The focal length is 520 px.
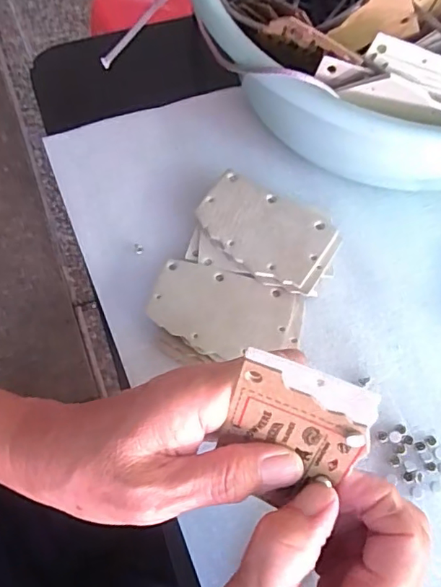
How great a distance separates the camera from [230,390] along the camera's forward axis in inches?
8.05

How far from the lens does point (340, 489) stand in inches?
8.28

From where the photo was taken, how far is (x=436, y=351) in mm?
317

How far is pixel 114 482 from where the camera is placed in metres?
0.200

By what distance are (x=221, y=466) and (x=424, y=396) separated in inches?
6.20

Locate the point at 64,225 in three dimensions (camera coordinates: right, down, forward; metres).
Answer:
(-0.372, -0.153, 1.260)

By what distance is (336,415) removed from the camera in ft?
0.627

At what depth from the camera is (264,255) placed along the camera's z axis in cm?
32.9

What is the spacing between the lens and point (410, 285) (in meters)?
0.337

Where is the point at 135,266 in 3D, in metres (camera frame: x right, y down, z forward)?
(-0.055, -0.015, 0.338)

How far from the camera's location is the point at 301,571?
184mm

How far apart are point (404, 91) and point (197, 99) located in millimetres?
178

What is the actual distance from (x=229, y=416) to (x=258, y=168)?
21.3 cm

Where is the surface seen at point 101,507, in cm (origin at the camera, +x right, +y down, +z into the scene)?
(-4.8, 8.7, 20.2)

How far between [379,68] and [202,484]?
0.731 feet

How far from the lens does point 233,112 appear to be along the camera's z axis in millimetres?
396

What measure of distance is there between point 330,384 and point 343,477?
49mm
